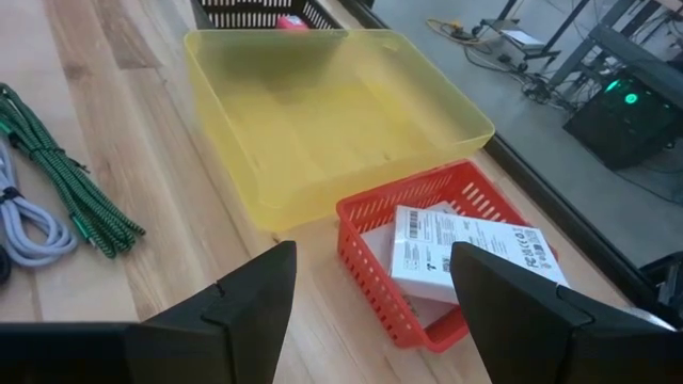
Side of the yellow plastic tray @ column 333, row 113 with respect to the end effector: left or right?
left
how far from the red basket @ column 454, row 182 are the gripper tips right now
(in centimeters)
23.4
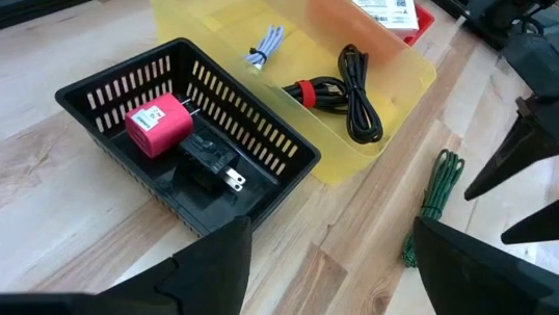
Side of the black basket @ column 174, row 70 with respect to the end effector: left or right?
left
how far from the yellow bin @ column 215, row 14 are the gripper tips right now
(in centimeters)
36.2
